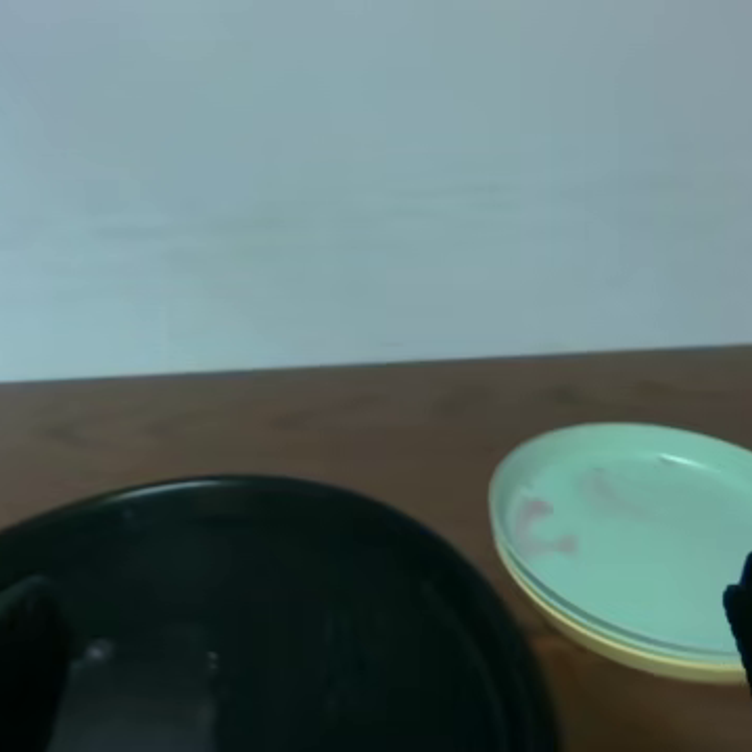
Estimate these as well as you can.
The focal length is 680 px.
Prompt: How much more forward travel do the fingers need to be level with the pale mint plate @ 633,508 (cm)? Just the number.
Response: 25.8

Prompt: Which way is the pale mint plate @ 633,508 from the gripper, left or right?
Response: right

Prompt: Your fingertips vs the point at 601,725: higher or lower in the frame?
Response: higher

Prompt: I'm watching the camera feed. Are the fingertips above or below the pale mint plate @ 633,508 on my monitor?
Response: below

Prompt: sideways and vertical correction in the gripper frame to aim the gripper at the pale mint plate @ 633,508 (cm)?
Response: right by 14.7 / down by 16.6

